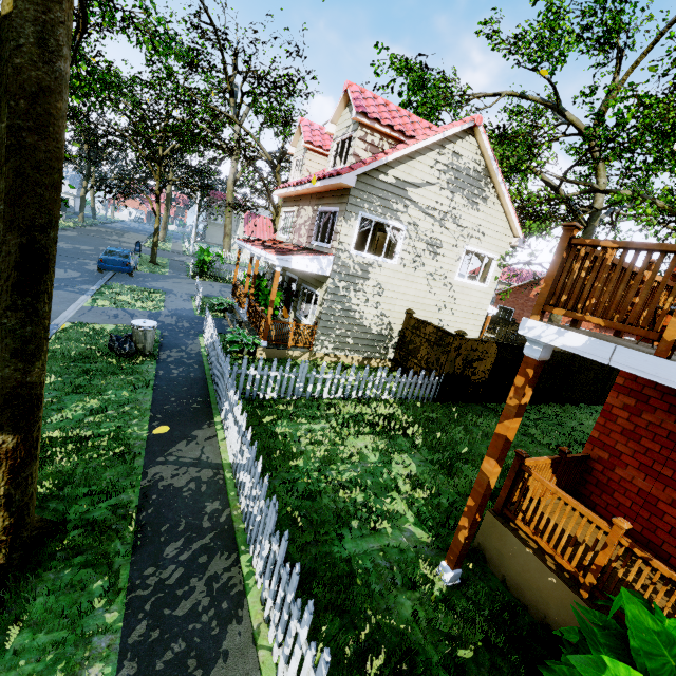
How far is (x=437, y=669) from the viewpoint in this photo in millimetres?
3668

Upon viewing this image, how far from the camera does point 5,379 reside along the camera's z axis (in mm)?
3168

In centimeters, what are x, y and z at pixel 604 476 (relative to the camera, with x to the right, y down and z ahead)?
(444, 231, 562)

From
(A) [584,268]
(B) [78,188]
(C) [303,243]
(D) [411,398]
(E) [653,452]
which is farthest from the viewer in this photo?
(B) [78,188]

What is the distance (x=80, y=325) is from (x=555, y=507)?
13316 millimetres

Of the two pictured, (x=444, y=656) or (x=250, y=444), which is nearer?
(x=444, y=656)

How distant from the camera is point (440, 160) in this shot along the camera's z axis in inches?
471

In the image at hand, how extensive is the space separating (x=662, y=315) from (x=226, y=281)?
25.6 meters

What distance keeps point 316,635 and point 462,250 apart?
13.2 metres

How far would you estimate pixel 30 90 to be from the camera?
8.86 feet

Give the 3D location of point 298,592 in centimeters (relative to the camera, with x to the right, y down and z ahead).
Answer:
(-48, 311, 414)

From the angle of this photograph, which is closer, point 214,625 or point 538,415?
point 214,625

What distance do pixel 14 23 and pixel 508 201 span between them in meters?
14.6

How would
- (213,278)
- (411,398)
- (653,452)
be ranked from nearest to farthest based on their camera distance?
(653,452)
(411,398)
(213,278)

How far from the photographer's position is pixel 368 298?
12.5m

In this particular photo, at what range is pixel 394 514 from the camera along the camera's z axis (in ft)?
18.9

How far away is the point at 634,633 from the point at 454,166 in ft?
43.7

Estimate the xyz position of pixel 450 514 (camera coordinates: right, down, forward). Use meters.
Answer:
(1.91, 3.00, 5.73)

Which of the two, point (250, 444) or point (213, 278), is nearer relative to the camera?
point (250, 444)

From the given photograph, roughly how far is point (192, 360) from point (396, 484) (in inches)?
276

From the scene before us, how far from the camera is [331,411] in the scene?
28.9ft

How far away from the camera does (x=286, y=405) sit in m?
8.70

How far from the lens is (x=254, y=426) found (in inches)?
289
